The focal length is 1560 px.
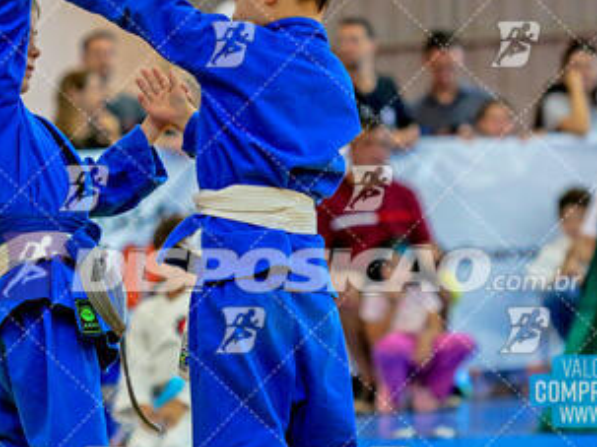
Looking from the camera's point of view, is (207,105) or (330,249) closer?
(207,105)

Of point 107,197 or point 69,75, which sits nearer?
point 107,197

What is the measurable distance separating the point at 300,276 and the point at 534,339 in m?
4.52

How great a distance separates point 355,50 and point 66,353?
457cm

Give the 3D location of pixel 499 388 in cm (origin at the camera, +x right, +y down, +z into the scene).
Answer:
(106, 87, 827)

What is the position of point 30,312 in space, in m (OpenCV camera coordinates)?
(-0.48, 0.16, 2.81)

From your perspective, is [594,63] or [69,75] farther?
[594,63]

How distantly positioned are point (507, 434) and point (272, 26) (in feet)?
13.1

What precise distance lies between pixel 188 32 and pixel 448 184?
540 cm

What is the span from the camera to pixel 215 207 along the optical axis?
257 centimetres

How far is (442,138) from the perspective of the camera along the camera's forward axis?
25.7 feet

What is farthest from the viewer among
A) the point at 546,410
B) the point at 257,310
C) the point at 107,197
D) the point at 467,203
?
the point at 467,203

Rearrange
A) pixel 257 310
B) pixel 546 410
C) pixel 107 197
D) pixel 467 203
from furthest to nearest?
pixel 467 203 → pixel 546 410 → pixel 107 197 → pixel 257 310

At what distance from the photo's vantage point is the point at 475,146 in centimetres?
782

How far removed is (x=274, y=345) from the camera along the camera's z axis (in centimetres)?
248

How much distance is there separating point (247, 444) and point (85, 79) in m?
4.58

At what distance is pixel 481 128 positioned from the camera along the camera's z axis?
836 cm

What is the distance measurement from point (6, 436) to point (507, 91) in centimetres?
1156

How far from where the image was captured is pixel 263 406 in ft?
8.03

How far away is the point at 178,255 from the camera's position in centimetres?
292

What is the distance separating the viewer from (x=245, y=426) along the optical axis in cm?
243

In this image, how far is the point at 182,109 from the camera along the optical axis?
9.15 ft

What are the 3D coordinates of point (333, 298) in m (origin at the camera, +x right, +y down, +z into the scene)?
(0.06, 0.13, 2.65)
